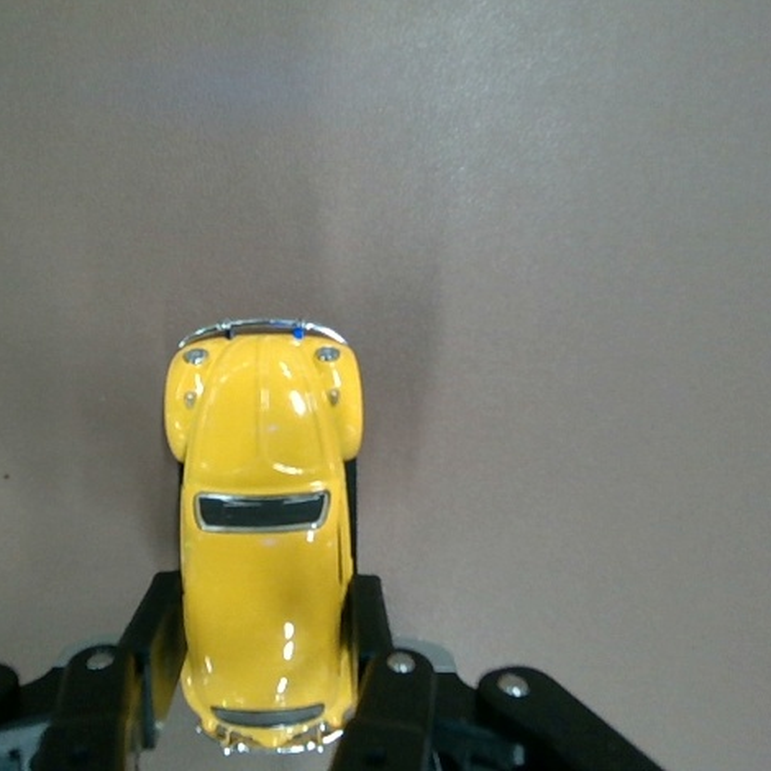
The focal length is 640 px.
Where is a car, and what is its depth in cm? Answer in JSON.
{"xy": [263, 527], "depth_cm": 13.4}
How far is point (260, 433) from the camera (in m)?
0.14
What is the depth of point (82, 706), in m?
0.10
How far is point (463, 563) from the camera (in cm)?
17.1
